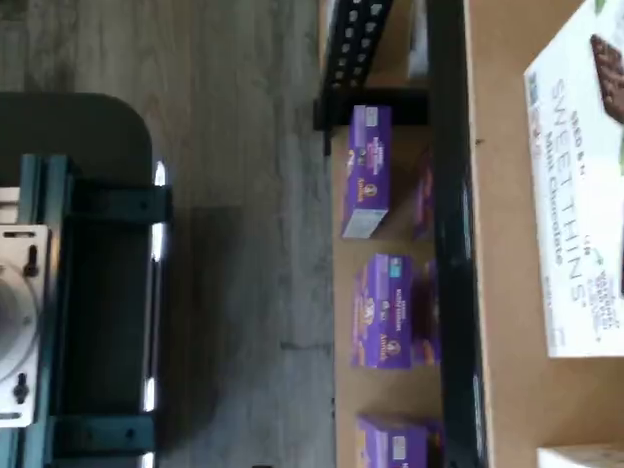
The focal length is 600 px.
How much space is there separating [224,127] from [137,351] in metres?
0.545

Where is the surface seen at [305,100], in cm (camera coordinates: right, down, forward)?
(-1.2, -24.8, 112.6)

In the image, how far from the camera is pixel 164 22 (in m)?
1.141

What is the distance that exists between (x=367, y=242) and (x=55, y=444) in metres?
0.560

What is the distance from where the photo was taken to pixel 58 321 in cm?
61.3

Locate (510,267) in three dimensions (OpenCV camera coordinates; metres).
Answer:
(0.096, 0.016, 0.290)

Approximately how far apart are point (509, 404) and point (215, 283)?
80.5cm

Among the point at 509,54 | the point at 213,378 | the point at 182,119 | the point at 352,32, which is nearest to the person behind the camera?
the point at 509,54

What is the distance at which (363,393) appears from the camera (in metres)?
0.947

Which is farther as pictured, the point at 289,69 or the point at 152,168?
the point at 289,69

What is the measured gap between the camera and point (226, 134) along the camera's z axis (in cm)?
110.1

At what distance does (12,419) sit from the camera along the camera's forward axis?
1.873ft

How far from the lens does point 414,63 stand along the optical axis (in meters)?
0.990

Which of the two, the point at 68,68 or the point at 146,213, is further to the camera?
the point at 68,68

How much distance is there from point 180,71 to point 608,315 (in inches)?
39.97

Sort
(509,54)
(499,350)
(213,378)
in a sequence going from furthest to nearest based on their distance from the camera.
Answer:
(213,378) > (509,54) > (499,350)

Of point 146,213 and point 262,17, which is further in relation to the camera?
point 262,17

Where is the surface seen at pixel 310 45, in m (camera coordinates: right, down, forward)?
(-0.003, -0.356, 1.151)

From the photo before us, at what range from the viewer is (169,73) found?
3.673ft

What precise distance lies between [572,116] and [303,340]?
2.682 ft

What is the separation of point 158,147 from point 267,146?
19.3cm

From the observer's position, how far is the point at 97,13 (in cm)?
113.9

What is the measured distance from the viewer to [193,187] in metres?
1.075
